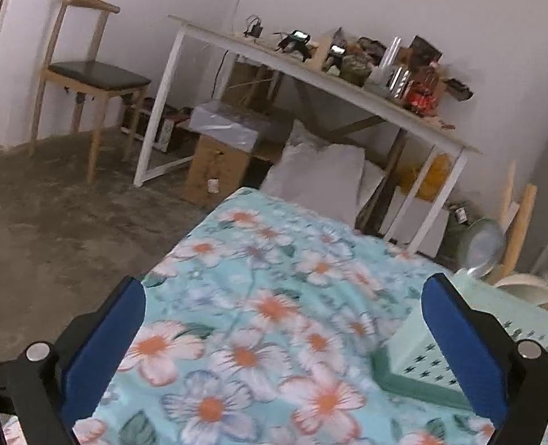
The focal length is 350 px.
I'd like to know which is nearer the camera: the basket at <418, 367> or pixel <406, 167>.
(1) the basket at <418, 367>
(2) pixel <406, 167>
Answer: 1
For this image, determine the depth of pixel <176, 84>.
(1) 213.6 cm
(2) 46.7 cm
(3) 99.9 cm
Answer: 1
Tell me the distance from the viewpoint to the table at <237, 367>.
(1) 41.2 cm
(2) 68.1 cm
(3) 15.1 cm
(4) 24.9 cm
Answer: 4
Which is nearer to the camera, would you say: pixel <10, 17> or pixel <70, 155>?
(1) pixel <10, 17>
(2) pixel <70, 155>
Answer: 1
